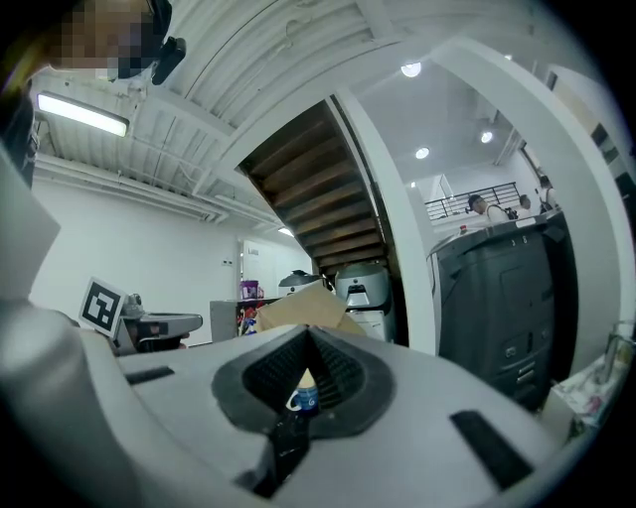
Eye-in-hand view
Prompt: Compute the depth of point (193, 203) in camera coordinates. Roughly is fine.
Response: The depth is 184 centimetres.

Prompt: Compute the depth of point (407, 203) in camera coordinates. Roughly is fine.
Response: The depth is 53 centimetres.

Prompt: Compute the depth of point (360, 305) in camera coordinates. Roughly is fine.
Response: The depth is 128 centimetres.

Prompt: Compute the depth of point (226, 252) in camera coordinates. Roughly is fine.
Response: The depth is 263 centimetres.

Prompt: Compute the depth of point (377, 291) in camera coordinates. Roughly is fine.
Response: The depth is 126 centimetres.

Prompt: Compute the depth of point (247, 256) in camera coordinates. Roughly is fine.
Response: The depth is 293 centimetres.

